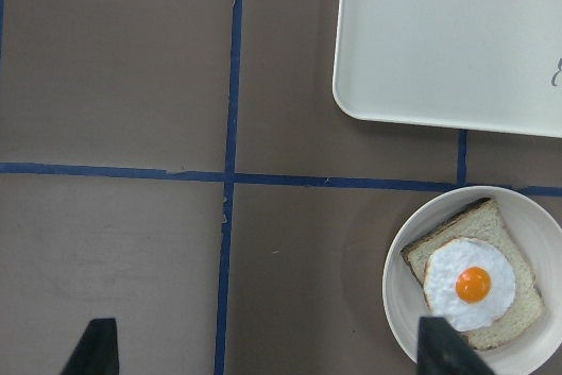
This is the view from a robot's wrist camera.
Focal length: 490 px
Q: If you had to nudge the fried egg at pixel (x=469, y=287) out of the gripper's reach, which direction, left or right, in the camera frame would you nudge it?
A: right
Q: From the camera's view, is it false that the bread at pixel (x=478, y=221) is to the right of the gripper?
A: no
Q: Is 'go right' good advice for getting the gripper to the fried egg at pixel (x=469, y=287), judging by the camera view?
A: yes
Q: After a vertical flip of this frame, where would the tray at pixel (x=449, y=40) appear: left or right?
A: right
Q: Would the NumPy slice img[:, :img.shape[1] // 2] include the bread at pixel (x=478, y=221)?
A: no
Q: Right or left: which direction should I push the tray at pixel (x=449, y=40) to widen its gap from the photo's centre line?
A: right
